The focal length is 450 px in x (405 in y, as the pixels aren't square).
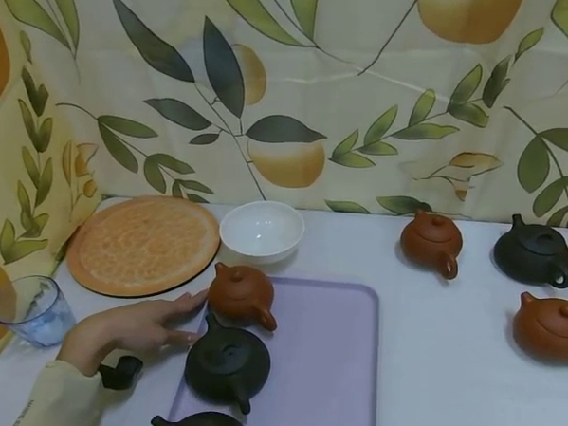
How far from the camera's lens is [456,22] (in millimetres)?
485

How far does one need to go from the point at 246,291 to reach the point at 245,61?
0.289 m

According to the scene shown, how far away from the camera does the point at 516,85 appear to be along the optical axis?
528mm

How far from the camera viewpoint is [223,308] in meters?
0.526

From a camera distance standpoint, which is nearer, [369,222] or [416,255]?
[416,255]

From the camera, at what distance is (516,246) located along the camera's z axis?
575mm

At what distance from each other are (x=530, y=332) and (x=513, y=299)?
0.080 metres

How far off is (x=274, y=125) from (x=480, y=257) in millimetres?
339

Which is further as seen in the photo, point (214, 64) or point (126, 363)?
point (214, 64)

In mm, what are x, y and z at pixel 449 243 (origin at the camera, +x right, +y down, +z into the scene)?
(208, 43, 565)

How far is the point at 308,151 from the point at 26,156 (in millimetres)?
334

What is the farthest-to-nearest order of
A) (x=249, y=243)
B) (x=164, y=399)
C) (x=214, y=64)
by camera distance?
1. (x=249, y=243)
2. (x=214, y=64)
3. (x=164, y=399)

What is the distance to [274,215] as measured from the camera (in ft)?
2.054

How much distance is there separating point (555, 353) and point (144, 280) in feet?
1.650

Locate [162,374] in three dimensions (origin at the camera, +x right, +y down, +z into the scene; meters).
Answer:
(-0.135, 0.199, 0.489)

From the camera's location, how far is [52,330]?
20.76 inches

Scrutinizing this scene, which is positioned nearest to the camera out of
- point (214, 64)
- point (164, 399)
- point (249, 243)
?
point (164, 399)

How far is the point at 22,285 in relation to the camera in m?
0.549

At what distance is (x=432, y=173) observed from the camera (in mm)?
617

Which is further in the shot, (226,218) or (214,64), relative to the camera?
(226,218)

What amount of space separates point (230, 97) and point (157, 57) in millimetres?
94

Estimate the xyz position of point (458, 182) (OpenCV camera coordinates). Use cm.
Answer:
(23.4, -4.4, 61.1)

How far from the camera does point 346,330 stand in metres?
0.523
